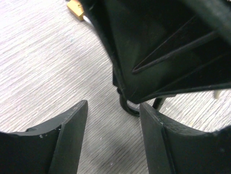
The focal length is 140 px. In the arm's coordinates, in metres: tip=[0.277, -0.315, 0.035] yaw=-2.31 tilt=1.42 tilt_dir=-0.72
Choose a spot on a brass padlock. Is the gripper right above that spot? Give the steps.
Brass padlock: at (75, 8)
Spot straight below the gripper: (114, 110)
Offset right in the image ~ -0.069 m
Offset up in the image ~ 0.177 m
Image right, in the arm's axes = (cos(yaw), sin(yaw)) = (cos(-2.31), sin(-2.31)) = (-0.674, -0.739)
Image up, in the arm's axes = (-sin(yaw), cos(yaw)) = (0.739, -0.674)
Move = offset right * image right + offset up * image up = -0.069 * (-0.674, -0.739) + 0.177 * (0.739, -0.674) = (0.177, -0.068) m
Goal = tip + move = (0.277, -0.315) + (0.177, -0.068) = (0.454, -0.383) m
Distance to move = sqrt(0.177**2 + (-0.068)**2) = 0.190 m
Lined up (within 0.02 m)? 0.190 >= 0.02, so no
